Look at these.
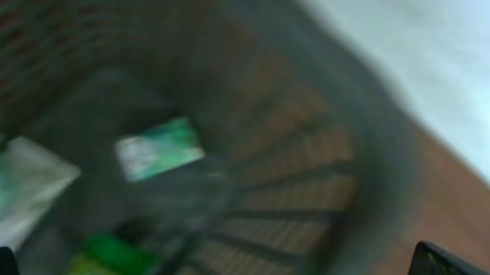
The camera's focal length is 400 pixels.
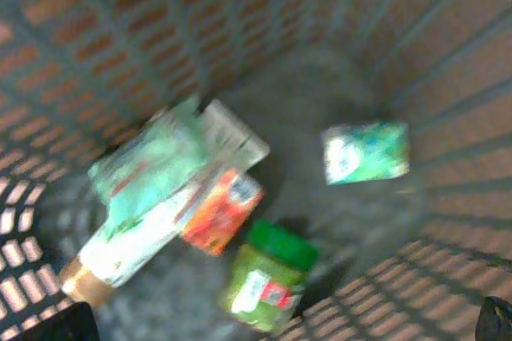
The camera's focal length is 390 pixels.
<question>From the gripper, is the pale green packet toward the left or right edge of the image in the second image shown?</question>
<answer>right</answer>
